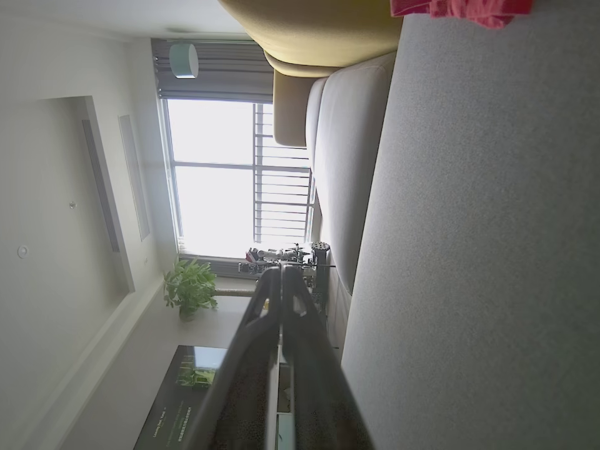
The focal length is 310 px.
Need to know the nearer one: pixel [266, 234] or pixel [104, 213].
Pixel [104, 213].
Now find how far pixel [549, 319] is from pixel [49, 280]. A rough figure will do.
3.3 metres.
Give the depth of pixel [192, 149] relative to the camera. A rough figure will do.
4.1 metres.
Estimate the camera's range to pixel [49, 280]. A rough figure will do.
2.4 metres.
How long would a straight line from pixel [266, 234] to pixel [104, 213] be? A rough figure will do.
2.2 metres.
